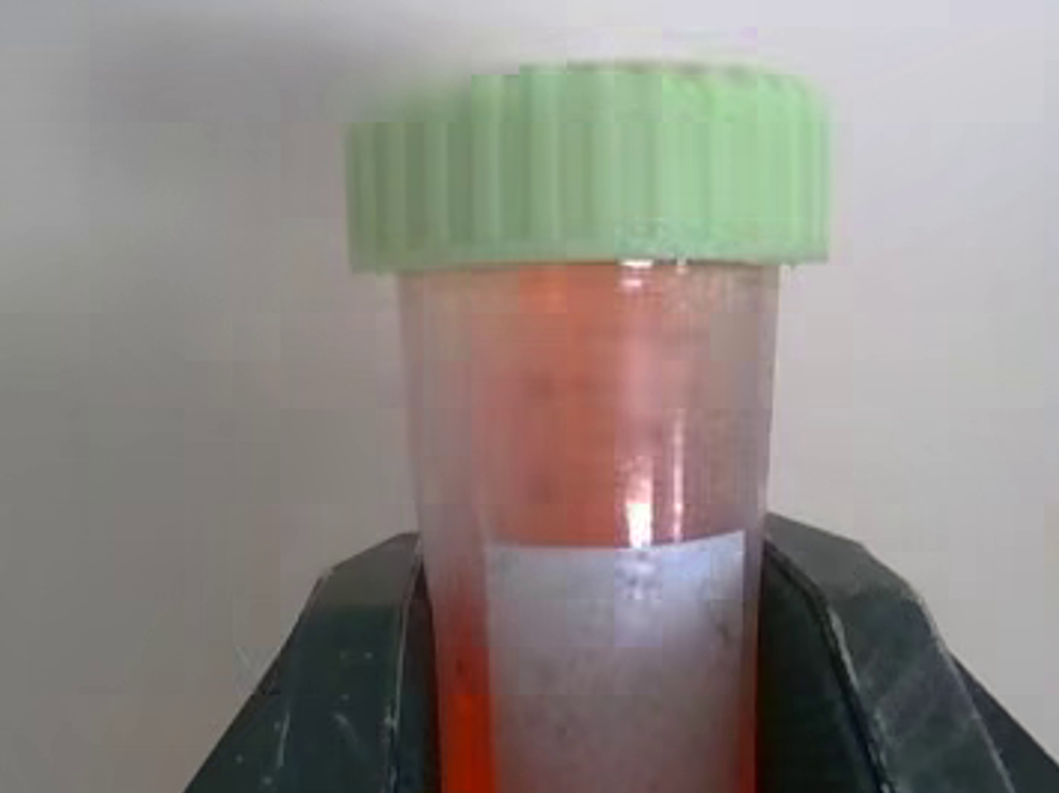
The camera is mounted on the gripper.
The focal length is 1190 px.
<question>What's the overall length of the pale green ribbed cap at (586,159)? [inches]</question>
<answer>Best guess, 1.2 inches.</answer>
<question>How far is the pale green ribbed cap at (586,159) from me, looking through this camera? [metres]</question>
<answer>Around 0.070 metres.</answer>
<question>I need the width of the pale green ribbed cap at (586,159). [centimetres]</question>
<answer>My estimate is 1.1 centimetres.</answer>
